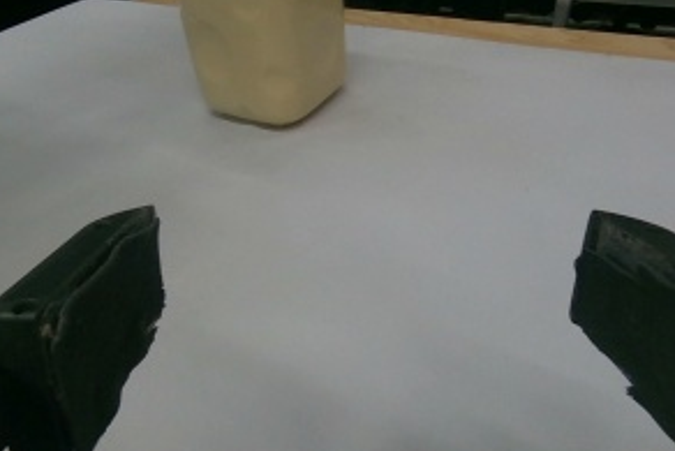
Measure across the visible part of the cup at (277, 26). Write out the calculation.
Physical span ≈ 9.8 cm
Edges: (186, 30), (344, 24)
Span in pixels = √((344 - 186)² + (30 - 24)²) = 158 px
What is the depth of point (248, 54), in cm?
29.0
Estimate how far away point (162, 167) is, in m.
0.303
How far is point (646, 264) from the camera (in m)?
0.075
